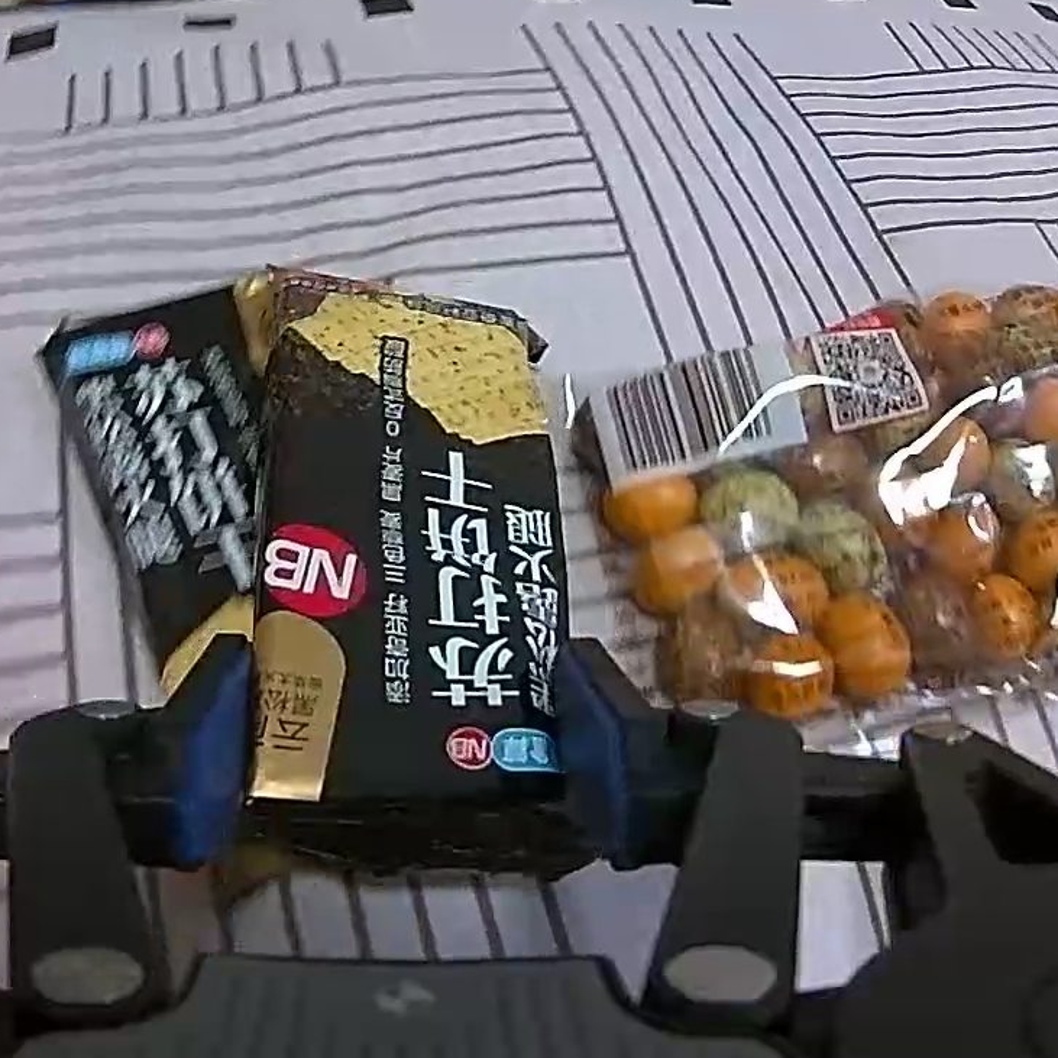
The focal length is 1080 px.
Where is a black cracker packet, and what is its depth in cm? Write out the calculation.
Pixel: (411, 598)
Endpoints: (263, 565), (565, 573)
Apparent span = √((565 - 263)² + (573 - 565)²) = 302 px
Real span ≈ 4.6 cm
Depth = focal length × real span / apparent span = 1080 × 4.6 / 302 = 16.5 cm
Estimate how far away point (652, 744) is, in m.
0.111
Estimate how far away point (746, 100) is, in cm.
30.4
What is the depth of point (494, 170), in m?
0.273
